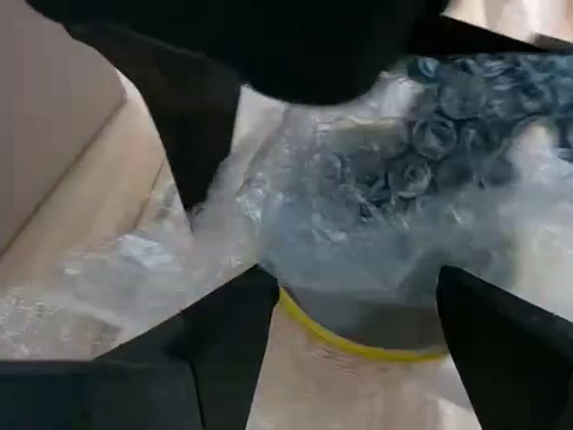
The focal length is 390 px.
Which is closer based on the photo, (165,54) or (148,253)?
(165,54)

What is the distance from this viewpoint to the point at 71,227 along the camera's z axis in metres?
0.239

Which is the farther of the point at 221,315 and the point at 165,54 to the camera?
the point at 165,54

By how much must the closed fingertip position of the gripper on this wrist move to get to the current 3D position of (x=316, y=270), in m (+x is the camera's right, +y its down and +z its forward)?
(-0.012, -0.004, 0.005)

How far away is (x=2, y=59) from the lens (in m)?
0.201

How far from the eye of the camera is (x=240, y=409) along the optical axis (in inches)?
3.12

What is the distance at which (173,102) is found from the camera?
0.123 meters

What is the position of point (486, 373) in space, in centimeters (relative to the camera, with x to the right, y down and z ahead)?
(4.1, 3.3, 7.6)

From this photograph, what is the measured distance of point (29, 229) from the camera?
239 mm

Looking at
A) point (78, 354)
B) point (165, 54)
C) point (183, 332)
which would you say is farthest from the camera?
point (78, 354)

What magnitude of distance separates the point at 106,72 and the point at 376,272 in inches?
9.44

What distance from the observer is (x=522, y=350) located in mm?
64

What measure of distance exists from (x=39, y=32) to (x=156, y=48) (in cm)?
14.8

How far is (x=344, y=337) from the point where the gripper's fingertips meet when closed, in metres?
0.017

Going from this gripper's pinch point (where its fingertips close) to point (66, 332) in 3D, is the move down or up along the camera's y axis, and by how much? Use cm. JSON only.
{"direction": "down", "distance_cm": 3.9}

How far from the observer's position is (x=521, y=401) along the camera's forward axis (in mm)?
65

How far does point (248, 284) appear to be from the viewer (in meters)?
0.091

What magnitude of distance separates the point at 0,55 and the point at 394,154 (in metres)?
0.202

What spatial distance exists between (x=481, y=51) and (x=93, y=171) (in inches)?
9.47

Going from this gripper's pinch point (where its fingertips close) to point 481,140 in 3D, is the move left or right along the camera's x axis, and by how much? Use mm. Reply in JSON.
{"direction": "right", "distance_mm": 28}

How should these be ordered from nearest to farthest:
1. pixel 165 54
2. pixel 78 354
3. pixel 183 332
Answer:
pixel 183 332, pixel 165 54, pixel 78 354

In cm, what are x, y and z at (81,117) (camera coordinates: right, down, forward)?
(-12.9, -6.2, 25.8)

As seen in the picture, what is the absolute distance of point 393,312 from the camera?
0.359ft

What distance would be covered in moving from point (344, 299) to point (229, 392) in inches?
1.89

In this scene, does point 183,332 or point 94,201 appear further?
point 94,201

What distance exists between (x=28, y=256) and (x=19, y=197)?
0.034 metres

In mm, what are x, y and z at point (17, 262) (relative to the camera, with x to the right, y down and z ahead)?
(-149, 26, 227)
